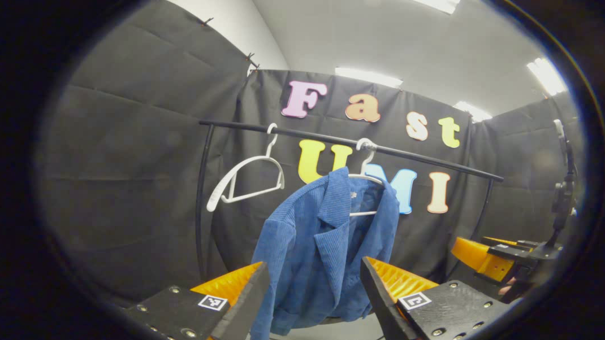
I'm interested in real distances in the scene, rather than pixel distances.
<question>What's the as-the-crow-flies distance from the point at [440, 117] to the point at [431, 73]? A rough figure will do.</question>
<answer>81 inches</answer>
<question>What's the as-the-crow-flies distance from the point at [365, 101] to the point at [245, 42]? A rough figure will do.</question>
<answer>67 inches</answer>
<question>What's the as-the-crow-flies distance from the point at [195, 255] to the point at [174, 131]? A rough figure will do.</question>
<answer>33 inches</answer>
